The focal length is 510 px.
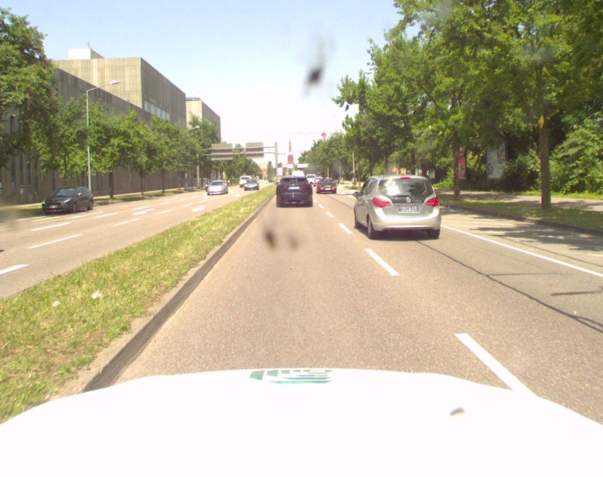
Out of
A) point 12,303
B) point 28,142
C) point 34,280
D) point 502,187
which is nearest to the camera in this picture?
point 12,303

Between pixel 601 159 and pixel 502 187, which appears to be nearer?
pixel 601 159

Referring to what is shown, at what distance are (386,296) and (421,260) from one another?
2.95m

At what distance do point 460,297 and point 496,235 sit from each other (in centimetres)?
725

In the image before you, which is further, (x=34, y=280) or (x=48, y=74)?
(x=48, y=74)

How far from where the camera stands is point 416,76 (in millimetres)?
26888

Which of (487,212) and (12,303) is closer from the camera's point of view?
(12,303)

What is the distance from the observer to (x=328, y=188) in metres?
44.9

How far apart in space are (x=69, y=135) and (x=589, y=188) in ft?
110

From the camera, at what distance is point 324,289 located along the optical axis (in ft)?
23.5

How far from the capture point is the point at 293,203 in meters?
26.6

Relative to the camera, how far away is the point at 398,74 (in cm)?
2728

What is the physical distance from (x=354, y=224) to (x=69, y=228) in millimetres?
10253

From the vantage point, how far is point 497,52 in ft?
56.5

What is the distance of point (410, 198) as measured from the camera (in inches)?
466

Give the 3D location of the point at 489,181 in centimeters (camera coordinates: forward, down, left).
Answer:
(4110, -461, -1495)

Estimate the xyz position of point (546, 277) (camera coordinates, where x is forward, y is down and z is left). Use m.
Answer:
(7.90, 0.53, -3.64)

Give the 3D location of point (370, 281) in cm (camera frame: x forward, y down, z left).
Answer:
(764, 60, -100)

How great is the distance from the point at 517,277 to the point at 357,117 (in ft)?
169

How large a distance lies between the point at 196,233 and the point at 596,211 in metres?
13.6

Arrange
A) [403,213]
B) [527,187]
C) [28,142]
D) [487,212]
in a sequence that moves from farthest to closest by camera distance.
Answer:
[527,187] → [28,142] → [487,212] → [403,213]

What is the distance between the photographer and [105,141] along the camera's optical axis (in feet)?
151

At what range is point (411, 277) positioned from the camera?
320 inches
